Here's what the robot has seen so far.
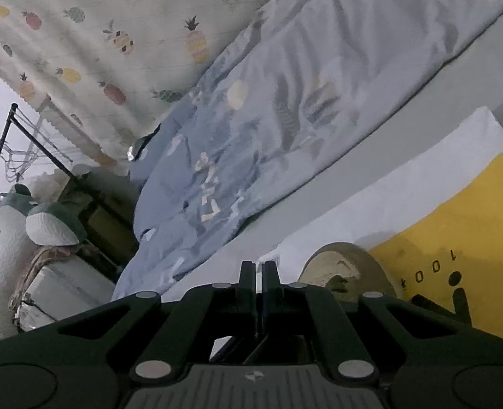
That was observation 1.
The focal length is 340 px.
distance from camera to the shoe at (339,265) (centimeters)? 29.0 cm
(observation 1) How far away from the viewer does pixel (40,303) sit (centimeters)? 111.1 cm
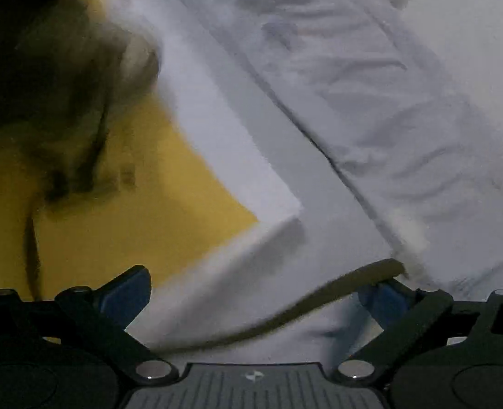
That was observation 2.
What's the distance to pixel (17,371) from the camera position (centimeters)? 4.8 cm
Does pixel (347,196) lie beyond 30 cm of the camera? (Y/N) Y
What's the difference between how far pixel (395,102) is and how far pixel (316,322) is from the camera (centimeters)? 36.6 cm
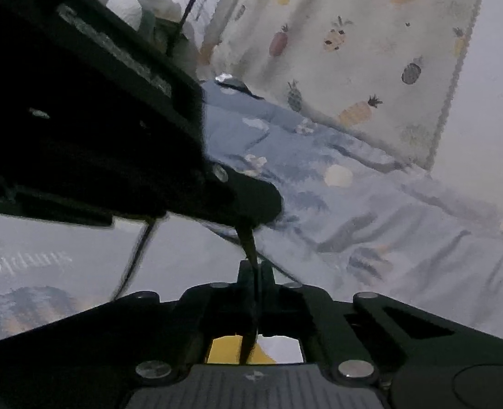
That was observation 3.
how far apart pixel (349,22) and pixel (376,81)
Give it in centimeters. 28.5 cm
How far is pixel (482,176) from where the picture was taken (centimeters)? 104.6 cm
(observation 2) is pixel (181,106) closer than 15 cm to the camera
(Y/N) N
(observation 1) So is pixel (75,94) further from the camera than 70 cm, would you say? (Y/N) Y
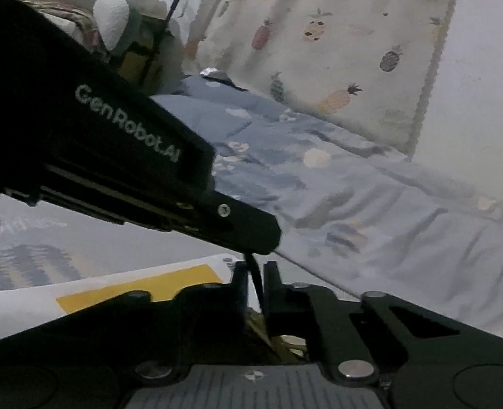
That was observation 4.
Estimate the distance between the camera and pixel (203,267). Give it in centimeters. 39.1 cm
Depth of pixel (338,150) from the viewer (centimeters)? 92.7 cm
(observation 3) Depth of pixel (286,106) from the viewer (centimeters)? 134.6 cm
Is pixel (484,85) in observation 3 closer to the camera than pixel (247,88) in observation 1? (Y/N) N
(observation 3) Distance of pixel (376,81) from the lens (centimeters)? 118.3 cm
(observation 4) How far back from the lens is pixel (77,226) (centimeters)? 39.3 cm
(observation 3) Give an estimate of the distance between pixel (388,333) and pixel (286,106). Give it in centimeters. 135.0 cm
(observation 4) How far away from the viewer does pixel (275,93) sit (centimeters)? 137.9 cm
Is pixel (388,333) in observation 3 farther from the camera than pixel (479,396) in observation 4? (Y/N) Y
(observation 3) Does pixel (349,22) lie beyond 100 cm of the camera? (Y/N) Y
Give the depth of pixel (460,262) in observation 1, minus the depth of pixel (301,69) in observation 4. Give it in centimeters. -109.8 cm
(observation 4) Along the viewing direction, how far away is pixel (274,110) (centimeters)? 129.3 cm
